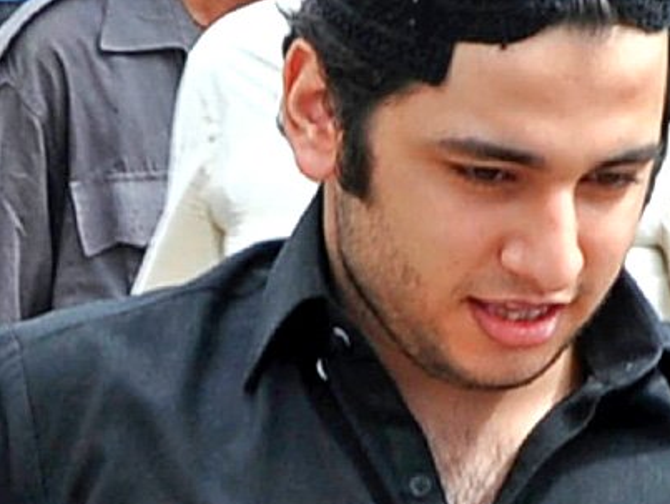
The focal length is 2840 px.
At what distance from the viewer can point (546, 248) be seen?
1871mm

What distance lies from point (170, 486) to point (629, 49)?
0.43 metres

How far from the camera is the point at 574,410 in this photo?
6.55 feet

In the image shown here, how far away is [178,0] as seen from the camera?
3590 mm

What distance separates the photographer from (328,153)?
2.00m

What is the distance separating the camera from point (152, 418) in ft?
6.45

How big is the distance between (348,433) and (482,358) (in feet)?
0.38

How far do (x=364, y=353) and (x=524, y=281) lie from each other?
0.53 feet

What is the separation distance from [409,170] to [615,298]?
0.76 ft

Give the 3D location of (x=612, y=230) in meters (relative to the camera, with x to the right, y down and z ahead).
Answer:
(0.19, -0.01, 1.90)

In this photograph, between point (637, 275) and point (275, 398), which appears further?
point (637, 275)

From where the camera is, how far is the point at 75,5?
11.7ft

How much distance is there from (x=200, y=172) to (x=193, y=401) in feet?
3.31

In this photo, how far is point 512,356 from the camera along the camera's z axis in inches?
75.8

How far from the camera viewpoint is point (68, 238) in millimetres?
3455

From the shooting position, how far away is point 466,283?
190 centimetres

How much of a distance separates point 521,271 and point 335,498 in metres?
0.21

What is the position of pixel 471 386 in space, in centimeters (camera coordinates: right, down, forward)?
(9, 9, 196)

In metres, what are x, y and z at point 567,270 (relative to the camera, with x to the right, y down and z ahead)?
(0.15, 0.01, 1.88)

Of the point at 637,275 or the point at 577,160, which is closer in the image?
the point at 577,160

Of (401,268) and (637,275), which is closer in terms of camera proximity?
(401,268)
